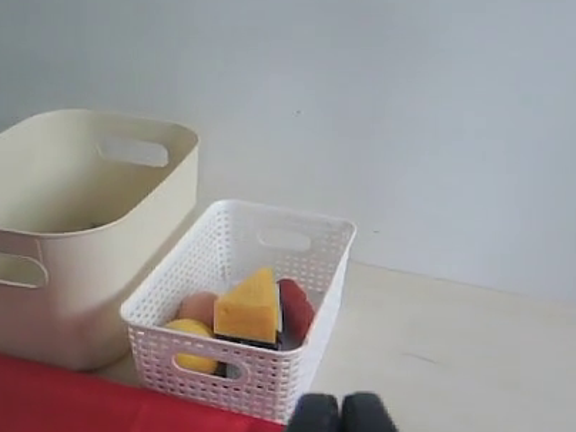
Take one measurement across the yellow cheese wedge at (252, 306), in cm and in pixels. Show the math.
Real size ≈ 5.1 cm
Opposite edges: (214, 306), (278, 306)
Size in the image = 278 - 214 = 64 px
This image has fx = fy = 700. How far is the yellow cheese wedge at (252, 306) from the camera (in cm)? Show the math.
Depth = focal length · real size / size in the image = 700 · 5.1 / 64 = 55.8 cm
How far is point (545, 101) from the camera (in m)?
0.636
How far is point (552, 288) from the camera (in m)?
0.738
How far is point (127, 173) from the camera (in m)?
0.761
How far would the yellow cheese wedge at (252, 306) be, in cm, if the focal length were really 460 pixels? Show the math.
Depth = focal length · real size / size in the image = 460 · 5.1 / 64 = 36.7 cm
